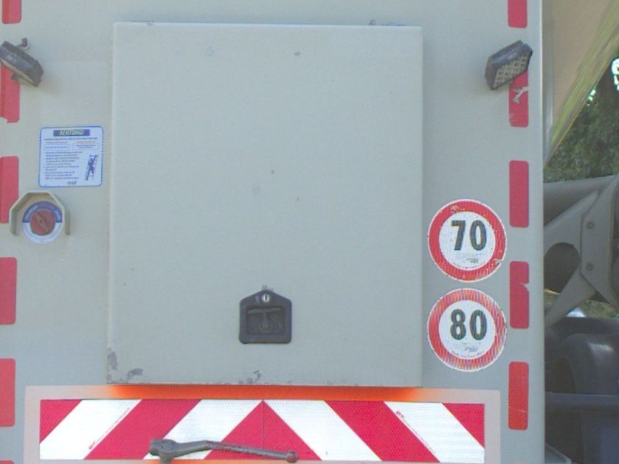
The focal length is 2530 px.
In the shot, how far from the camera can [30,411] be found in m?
5.95

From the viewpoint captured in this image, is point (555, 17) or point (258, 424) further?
point (555, 17)

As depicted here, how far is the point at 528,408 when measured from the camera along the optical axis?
5967 mm

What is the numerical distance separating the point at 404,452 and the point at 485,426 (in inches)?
8.9

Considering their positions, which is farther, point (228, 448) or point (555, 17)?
point (555, 17)

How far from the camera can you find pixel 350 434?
584 centimetres

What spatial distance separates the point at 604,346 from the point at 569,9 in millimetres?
1344

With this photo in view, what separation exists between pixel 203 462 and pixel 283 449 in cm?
19

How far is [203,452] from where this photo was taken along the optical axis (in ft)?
19.1

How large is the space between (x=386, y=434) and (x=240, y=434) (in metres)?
0.34

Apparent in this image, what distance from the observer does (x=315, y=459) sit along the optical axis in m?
5.87

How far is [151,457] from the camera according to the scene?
19.3 feet

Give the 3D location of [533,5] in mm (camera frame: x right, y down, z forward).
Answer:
(539, -543, 6123)

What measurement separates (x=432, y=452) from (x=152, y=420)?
2.16 feet

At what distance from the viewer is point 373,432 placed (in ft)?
19.3

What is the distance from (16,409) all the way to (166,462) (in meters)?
0.38

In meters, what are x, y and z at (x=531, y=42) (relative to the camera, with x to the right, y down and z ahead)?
(0.53, -0.45, 6.10)

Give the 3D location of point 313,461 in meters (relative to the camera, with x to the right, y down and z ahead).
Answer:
(0.01, 0.53, 5.84)

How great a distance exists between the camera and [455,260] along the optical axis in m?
5.95

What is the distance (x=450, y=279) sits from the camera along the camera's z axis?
602cm
